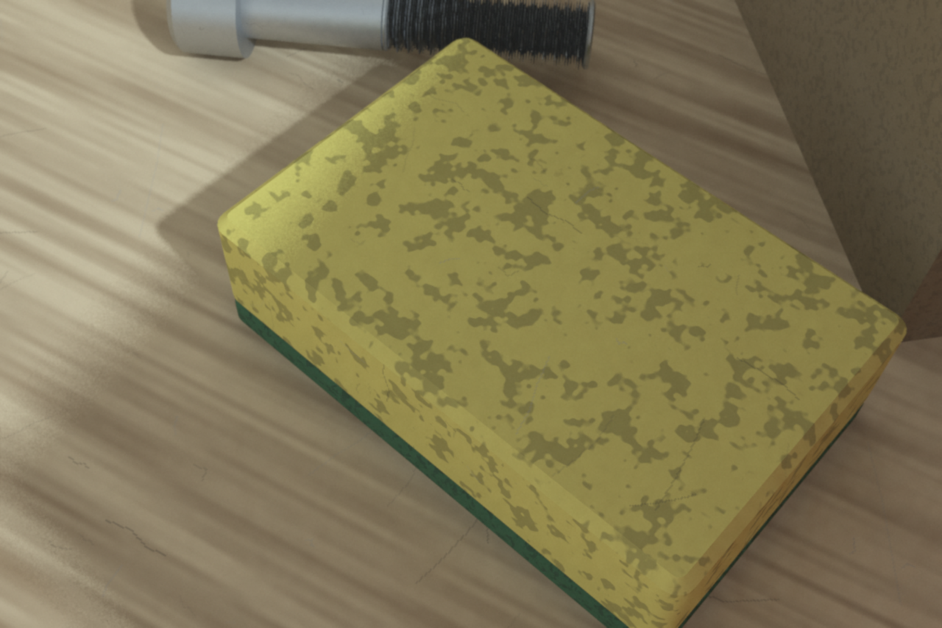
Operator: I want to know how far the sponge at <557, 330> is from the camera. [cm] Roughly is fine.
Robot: approximately 20 cm
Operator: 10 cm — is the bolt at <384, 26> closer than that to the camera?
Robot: no
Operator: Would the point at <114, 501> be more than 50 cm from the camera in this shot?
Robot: no
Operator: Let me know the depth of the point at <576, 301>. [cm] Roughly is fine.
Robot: approximately 20 cm
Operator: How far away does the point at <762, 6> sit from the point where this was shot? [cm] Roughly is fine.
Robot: approximately 28 cm
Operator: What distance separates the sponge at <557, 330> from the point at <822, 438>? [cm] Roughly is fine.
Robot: approximately 5 cm
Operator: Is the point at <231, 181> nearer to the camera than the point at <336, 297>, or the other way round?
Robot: the point at <336, 297>
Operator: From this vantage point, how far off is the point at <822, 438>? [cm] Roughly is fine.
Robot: approximately 20 cm
